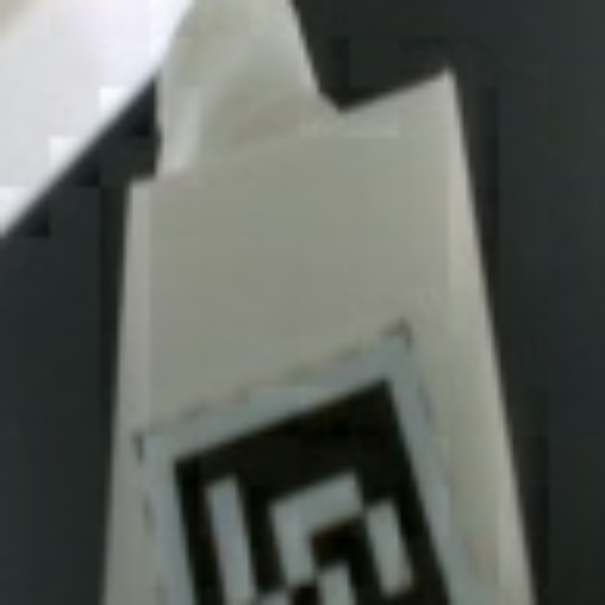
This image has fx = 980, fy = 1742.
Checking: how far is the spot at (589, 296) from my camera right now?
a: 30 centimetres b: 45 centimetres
a
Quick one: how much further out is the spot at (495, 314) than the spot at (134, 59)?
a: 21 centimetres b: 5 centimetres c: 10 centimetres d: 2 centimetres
c
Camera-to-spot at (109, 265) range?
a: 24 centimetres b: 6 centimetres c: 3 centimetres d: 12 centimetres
a
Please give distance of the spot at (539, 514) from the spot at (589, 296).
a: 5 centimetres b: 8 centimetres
a
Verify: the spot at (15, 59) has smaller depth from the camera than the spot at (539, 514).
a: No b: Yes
b
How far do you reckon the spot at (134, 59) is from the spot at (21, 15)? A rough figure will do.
2 centimetres
